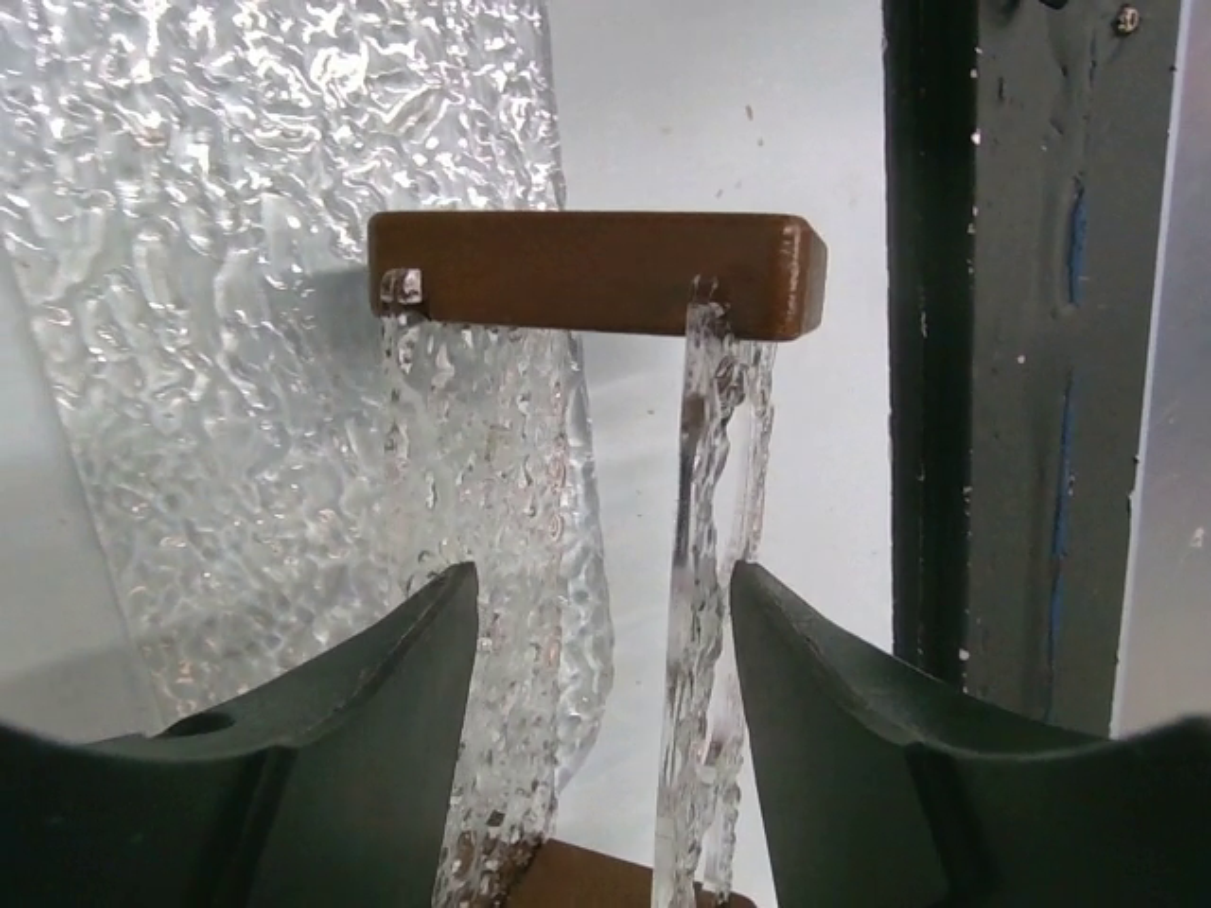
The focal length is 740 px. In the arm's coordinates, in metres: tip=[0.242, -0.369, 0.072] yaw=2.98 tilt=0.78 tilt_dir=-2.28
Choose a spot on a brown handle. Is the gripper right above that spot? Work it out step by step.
Brown handle: pixel (589, 271)
Spot straight below the gripper: (505, 479)
Error right in the image ≈ -0.012 m, ignoring height (the point only appears right of the landing spot because of the viewpoint)
Error up in the image ≈ 0.054 m
Image right, in the arm's axes = (cos(yaw), sin(yaw)) = (cos(2.98), sin(2.98)) = (-0.987, 0.161)
Image up, in the arm's axes = (-sin(yaw), cos(yaw)) = (-0.161, -0.987)
Move = error right · image right + error up · image up = -0.012 · (-0.987, 0.161) + 0.054 · (-0.161, -0.987) = (0.003, -0.055) m
New position = tip + move = (0.242, -0.369) + (0.003, -0.055) = (0.245, -0.424) m
Distance to move = √(0.003² + (-0.055)²) = 0.055 m
Lined up (within 0.02 m)? 0.055 ≥ 0.02, so no
